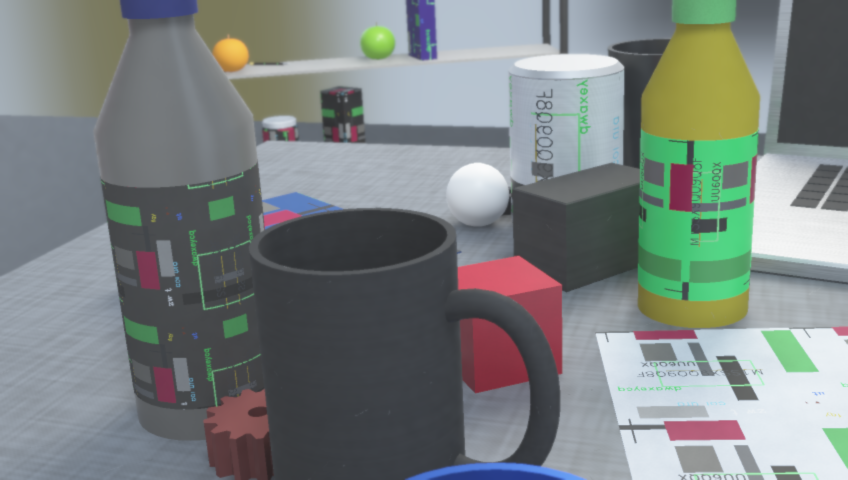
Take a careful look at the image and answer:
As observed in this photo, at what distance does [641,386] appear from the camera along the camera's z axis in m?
0.46

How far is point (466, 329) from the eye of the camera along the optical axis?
0.46 metres

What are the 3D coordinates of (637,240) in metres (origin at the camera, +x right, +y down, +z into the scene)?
(0.126, 0.000, 0.599)

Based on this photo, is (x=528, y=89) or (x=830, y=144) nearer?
(x=528, y=89)

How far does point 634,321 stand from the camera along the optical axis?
532mm

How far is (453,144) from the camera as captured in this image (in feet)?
16.09

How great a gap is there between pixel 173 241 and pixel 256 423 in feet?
0.26

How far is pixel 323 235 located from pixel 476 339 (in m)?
0.11

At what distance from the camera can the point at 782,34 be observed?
784 millimetres

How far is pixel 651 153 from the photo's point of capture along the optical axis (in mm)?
508

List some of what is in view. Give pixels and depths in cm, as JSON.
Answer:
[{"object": "block", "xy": [579, 224], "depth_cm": 56.7}]

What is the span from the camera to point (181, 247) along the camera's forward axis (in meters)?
0.41

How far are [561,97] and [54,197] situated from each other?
160.36 inches

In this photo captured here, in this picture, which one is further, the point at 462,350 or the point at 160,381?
the point at 462,350

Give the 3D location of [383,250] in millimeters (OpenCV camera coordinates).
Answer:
(-15, 4, 376)

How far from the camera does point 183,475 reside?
409 mm

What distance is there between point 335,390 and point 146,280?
12.9 centimetres

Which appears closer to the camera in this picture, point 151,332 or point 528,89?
point 151,332
